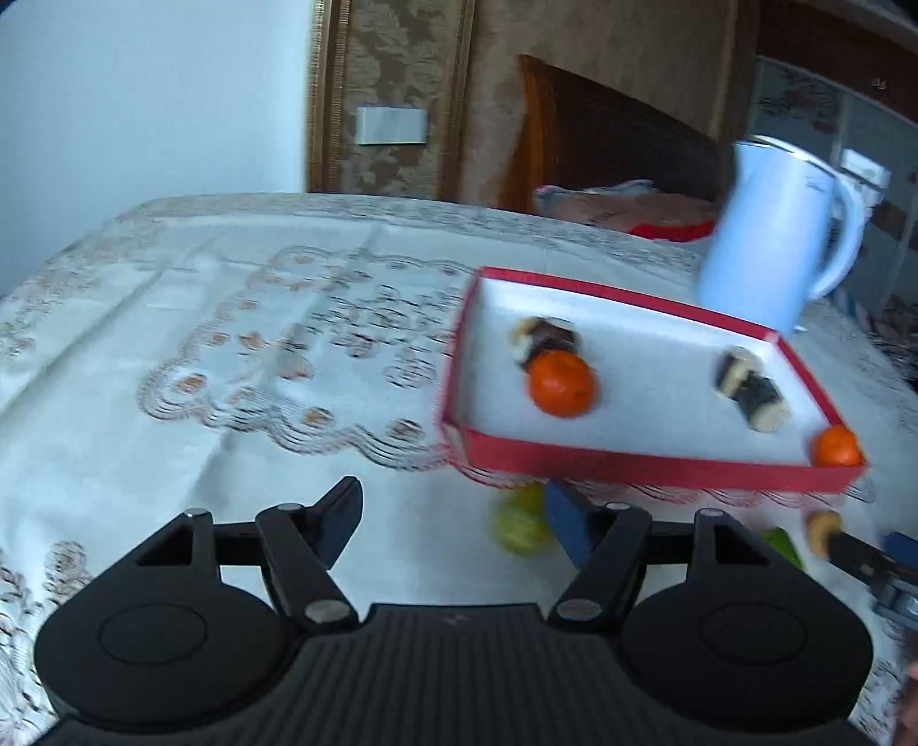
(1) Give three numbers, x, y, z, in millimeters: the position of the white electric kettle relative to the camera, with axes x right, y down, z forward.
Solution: (344, -124, 381)
